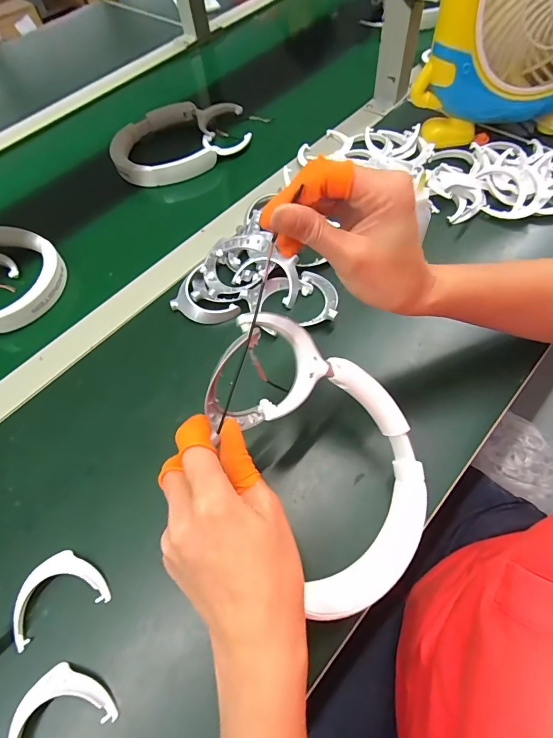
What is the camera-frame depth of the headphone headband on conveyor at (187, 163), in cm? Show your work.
Opposite edges: (109, 157), (242, 110)
Actual size parallel to the image plane ≈ 20.7 cm
Size in the image = √((242 − 109)² + (157 − 110)²) = 141 px
Focal length ≈ 380 px
Depth = focal length × actual size / size in the image = 380 × 20.7 / 141 = 55.8 cm
